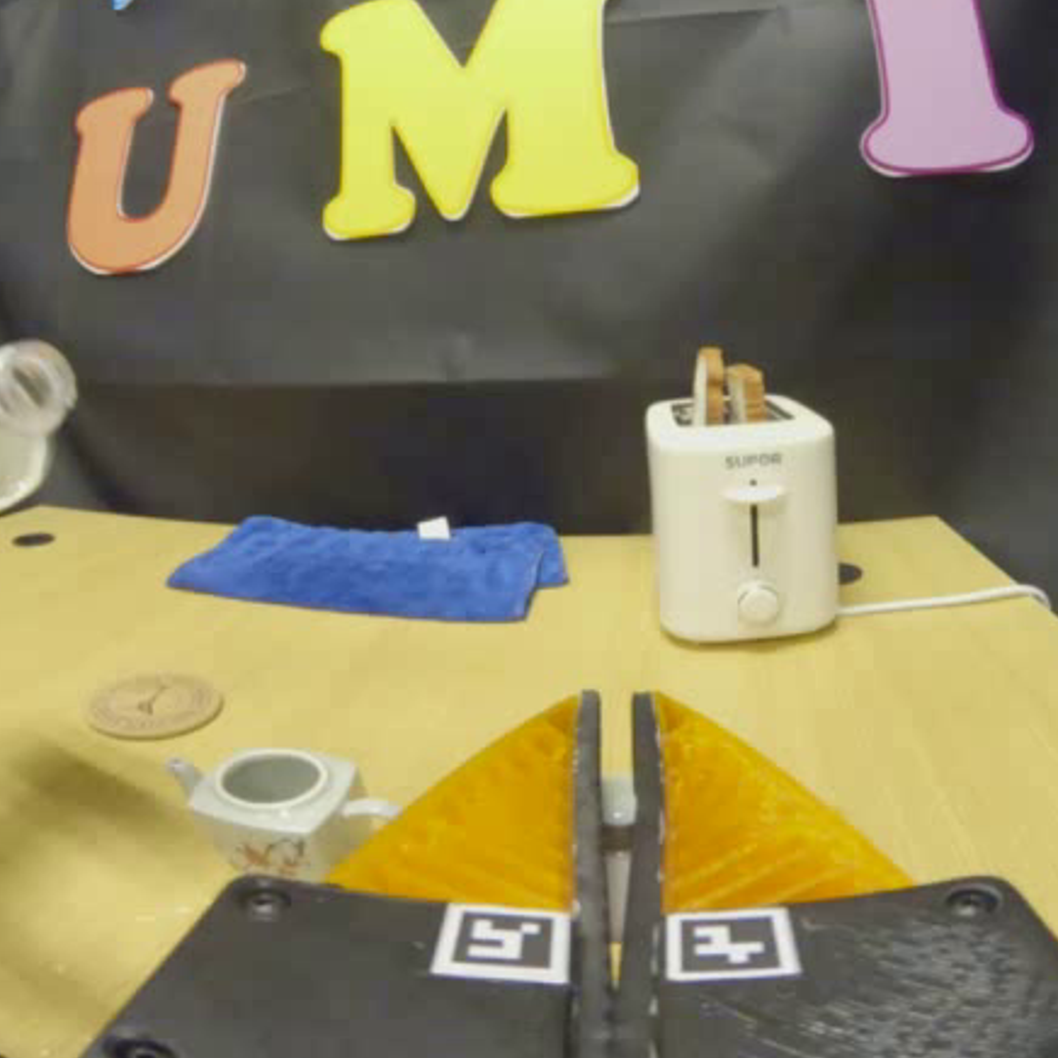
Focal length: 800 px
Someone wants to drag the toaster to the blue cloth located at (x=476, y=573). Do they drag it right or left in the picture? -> Left
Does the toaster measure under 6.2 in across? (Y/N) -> Y
